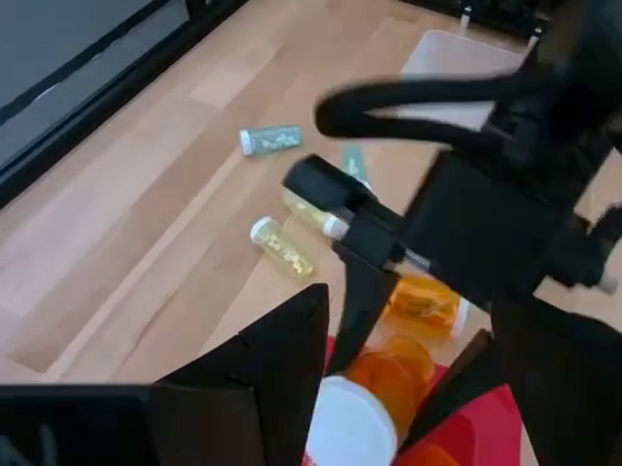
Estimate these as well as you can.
What's the camera depth reading for the orange bottle at column 355, row 408?
[A] 29 centimeters [B] 17 centimeters
-> B
Horizontal and vertical move so the jaws point at the orange bottle at column 355, row 408?
[A] left: 2 centimeters and up: 7 centimeters [B] left: 2 centimeters and down: 7 centimeters
-> B
